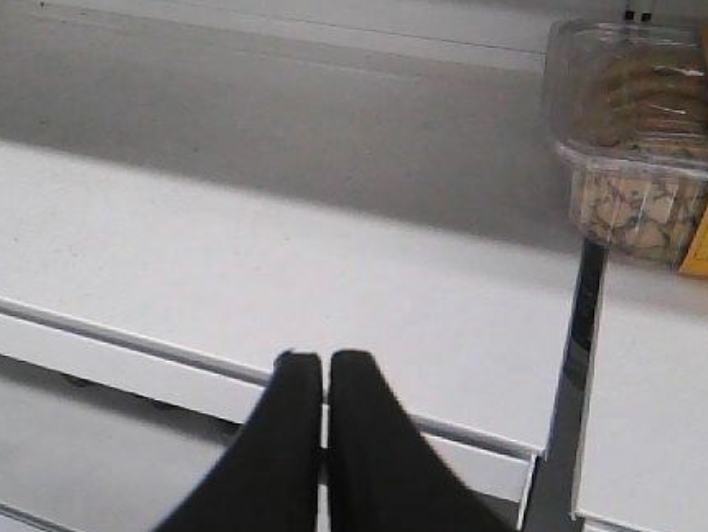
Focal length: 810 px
> What's the 3D distance the surface at 572,42 to the surface at 323,142? In centimeters, please.
18.7 cm
> Which of the surface at 91,221 or the surface at 104,407 is the shorter distance from the camera?
the surface at 91,221
> Give me the range from the camera to the surface at 473,325. In centimeters, please.
46.0 cm
> how far past the surface at 572,42 is the surface at 249,18, depth-wise
In centimeters, please.
19.9 cm
> Say whether the surface at 697,74 is located less than 90 cm from the camera that shot this. Answer yes or no.
yes
> What's the camera's distance to the surface at 323,142? In centimeters, please.
59.2 cm
> Let me check the distance from the surface at 91,221 to the surface at 104,407. In centimeters, please.
32.2 cm
